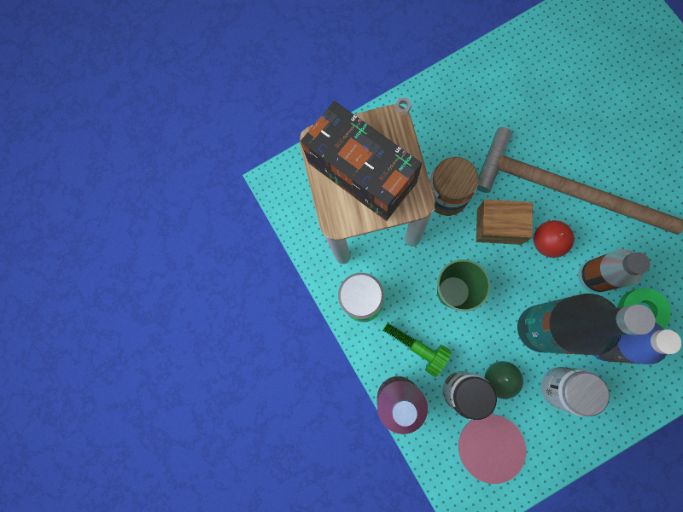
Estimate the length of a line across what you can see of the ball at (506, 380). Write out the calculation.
Physical size: about 5.4 cm
Edge pixels: (495, 363), (516, 395)
Size in the image = sqrt((516 - 495)^2 + (395 - 363)^2) = 38 px
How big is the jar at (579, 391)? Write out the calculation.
Physical size: about 9.8 cm
Edge pixels: (542, 379), (608, 401)
Size in the image = sqrt((608 - 542)^2 + (401 - 379)^2) = 70 px
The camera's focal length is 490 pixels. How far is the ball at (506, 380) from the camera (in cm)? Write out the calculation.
Distance from the camera = focal length * physical size / size in the image = 490 * 5.4 / 38 = 69.6 cm
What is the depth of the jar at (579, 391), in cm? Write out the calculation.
Distance from the camera = focal length * physical size / size in the image = 490 * 9.8 / 70 = 68.6 cm
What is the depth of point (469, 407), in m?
0.67
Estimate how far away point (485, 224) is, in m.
0.77
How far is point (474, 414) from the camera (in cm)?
67.2
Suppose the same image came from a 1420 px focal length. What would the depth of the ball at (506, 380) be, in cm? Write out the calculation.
Distance from the camera = focal length * physical size / size in the image = 1420 * 5.4 / 38 = 201.8 cm
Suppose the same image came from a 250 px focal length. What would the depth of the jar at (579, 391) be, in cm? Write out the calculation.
Distance from the camera = focal length * physical size / size in the image = 250 * 9.8 / 70 = 35.0 cm
